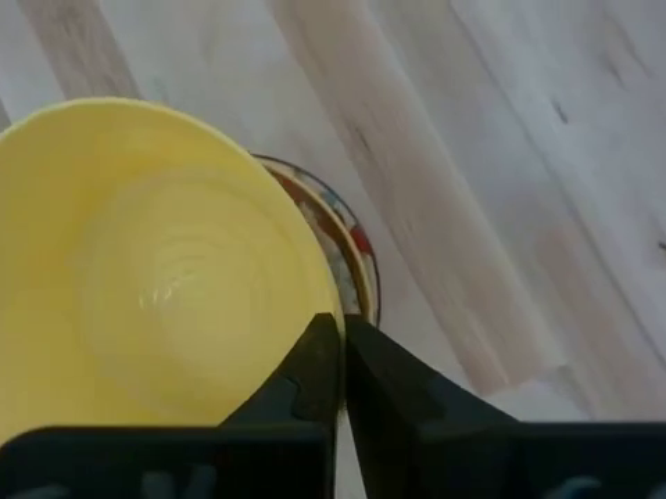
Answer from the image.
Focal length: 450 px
**hey which is further back, the spot at pixel (314, 331) or the spot at pixel (612, 204)
A. the spot at pixel (612, 204)
B. the spot at pixel (314, 331)**
A.

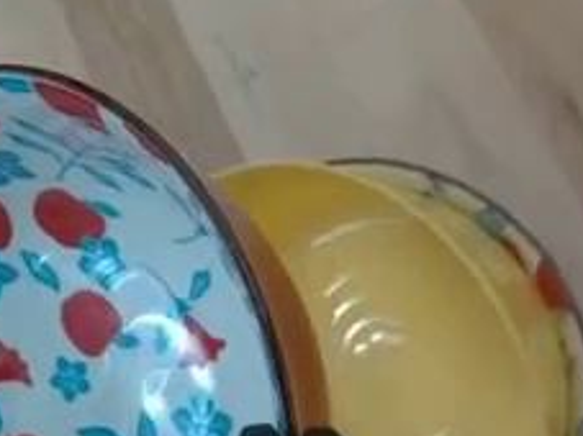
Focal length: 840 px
**hey which is further back, the spot at pixel (314, 260) or the spot at pixel (517, 14)
A. the spot at pixel (517, 14)
B. the spot at pixel (314, 260)**
A.

